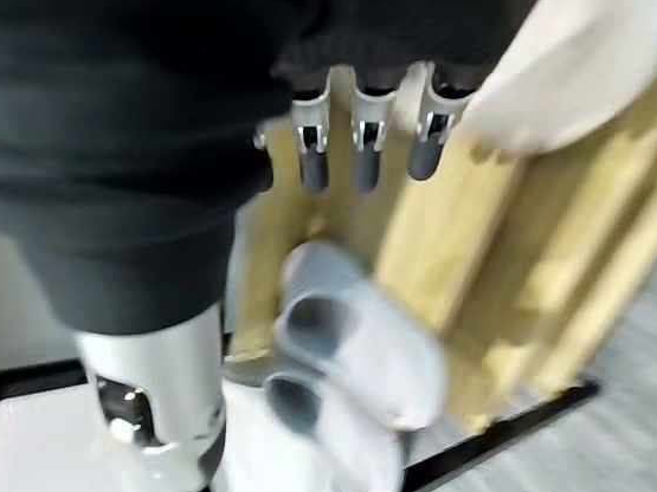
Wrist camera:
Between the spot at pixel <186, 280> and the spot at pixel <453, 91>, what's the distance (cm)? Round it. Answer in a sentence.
It comes to 11 centimetres.
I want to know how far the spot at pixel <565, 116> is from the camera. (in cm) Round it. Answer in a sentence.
The depth is 21 centimetres.
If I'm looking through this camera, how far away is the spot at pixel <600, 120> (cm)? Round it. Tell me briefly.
Roughly 20 centimetres from the viewpoint.
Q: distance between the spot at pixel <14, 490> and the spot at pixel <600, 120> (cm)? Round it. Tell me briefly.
Around 49 centimetres.
